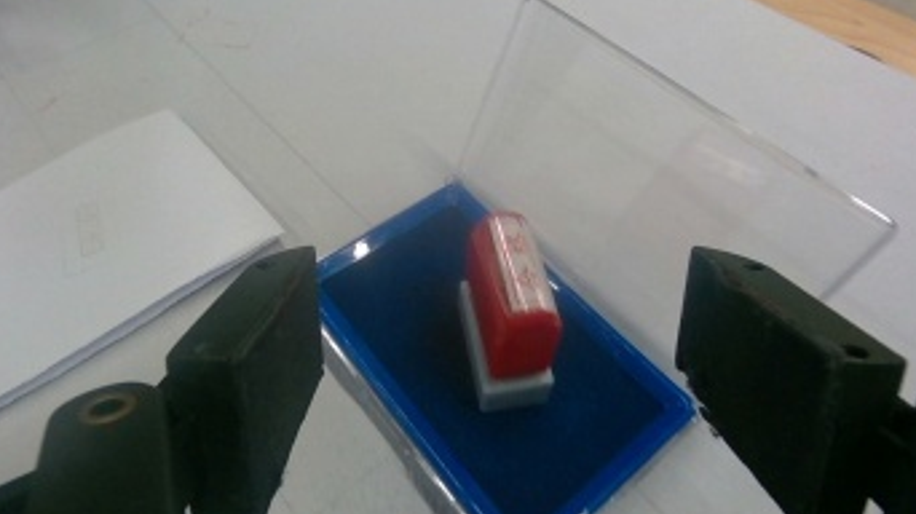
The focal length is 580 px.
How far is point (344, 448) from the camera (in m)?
0.20
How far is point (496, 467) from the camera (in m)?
0.18
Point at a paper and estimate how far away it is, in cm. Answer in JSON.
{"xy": [54, 266], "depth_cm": 23.7}
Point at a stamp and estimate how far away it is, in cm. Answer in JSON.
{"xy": [507, 306], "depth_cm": 16.8}
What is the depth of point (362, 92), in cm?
31.5
